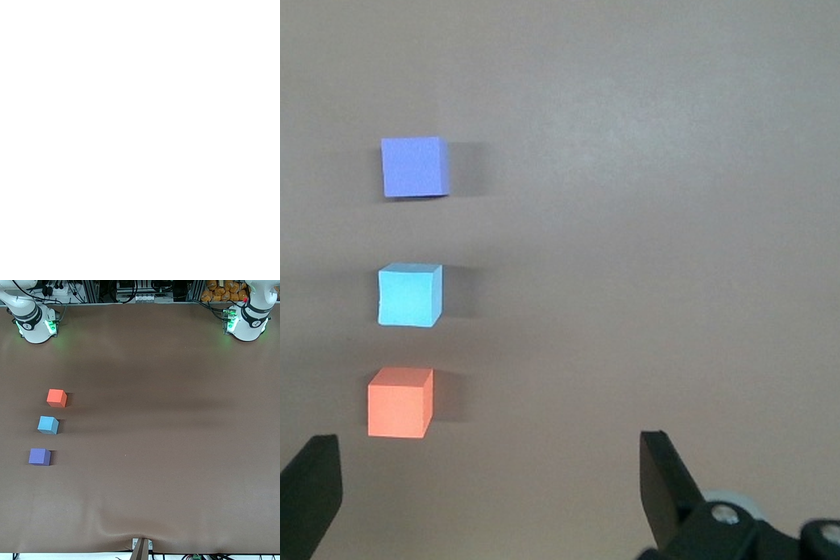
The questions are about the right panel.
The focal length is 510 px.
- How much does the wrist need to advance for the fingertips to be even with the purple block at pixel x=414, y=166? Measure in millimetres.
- 377 millimetres more.
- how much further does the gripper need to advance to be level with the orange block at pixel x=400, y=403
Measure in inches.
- 15.1 inches forward.
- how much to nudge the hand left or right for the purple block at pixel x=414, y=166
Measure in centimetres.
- About 9.8 centimetres to the left.
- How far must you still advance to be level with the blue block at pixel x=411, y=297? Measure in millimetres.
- 371 millimetres more.
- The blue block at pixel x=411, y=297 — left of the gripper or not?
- Yes.
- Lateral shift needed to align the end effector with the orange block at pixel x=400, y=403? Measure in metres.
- Estimate: 0.122 metres to the left.
